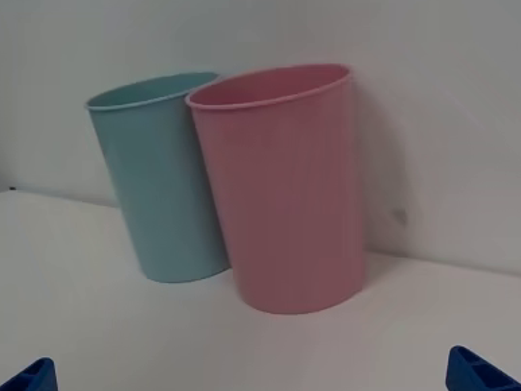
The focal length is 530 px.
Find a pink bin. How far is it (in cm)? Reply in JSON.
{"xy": [282, 167], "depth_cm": 47.6}
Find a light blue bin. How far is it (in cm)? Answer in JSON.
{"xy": [150, 147], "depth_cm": 56.9}
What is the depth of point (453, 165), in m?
0.53
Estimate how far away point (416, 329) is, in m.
0.49
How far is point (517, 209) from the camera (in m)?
0.51
